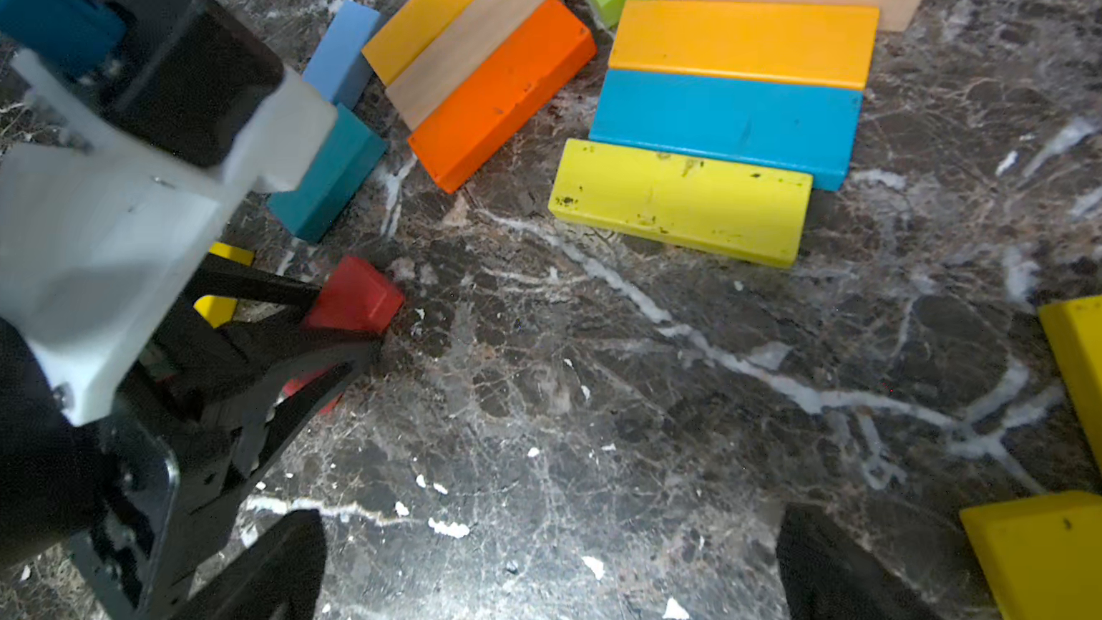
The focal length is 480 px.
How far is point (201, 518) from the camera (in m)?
0.138
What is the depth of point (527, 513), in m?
0.179
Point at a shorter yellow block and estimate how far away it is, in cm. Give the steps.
Location: (710, 205)
Edges: (557, 173), (803, 222)
Apparent size = sqrt((803 - 557)^2 + (222 - 173)^2) = 251 px
Actual size ≈ 8.8 cm
Depth = focal length * actual size / apparent size = 480 * 8.8 / 251 = 16.8 cm
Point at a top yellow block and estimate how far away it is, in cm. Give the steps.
Location: (796, 44)
Edges: (619, 27), (873, 49)
Apparent size = sqrt((873 - 619)^2 + (49 - 27)^2) = 255 px
Actual size ≈ 8.9 cm
Depth = focal length * actual size / apparent size = 480 * 8.9 / 255 = 16.8 cm
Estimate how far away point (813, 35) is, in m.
0.169
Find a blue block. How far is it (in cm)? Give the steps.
Location: (768, 124)
Edges: (601, 92), (853, 142)
Apparent size = sqrt((853 - 601)^2 + (142 - 92)^2) = 257 px
Actual size ≈ 8.9 cm
Depth = focal length * actual size / apparent size = 480 * 8.9 / 257 = 16.6 cm
